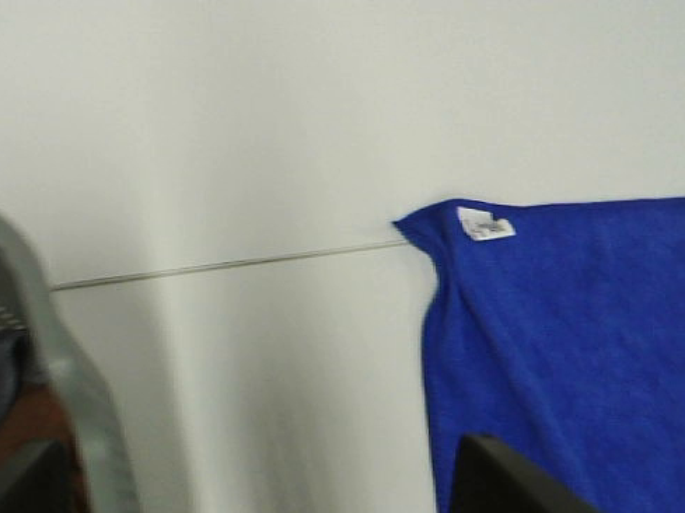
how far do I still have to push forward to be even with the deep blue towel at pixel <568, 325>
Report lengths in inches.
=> about 11.8 inches
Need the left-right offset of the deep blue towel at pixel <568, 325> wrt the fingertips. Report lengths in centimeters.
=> right 19.8 centimeters
